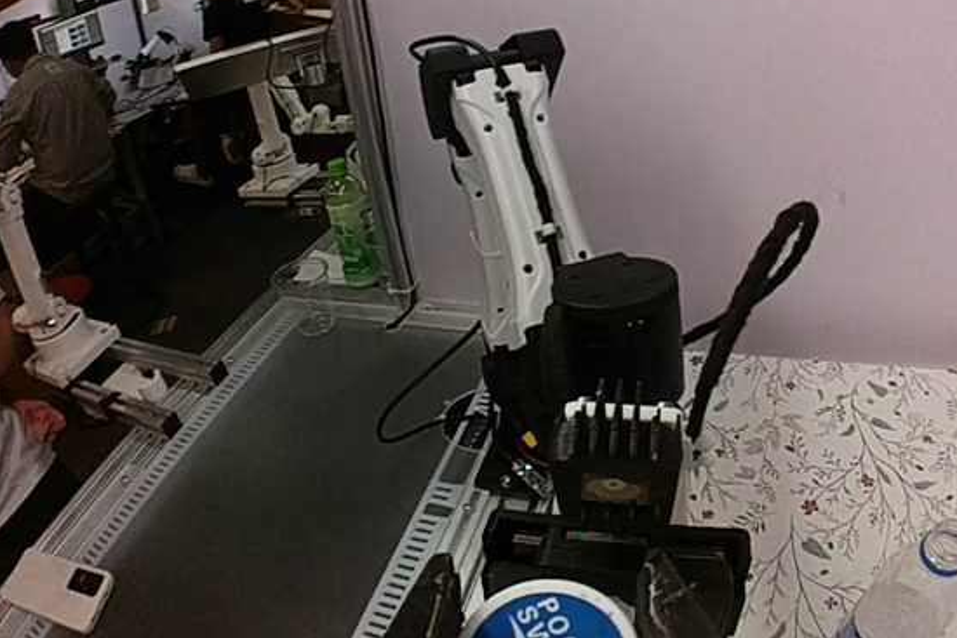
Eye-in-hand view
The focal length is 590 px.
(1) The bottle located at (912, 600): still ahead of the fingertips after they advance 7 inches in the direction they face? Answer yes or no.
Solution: no
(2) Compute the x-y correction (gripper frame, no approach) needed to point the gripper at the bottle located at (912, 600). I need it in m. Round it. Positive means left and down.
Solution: (-0.20, 0.18)
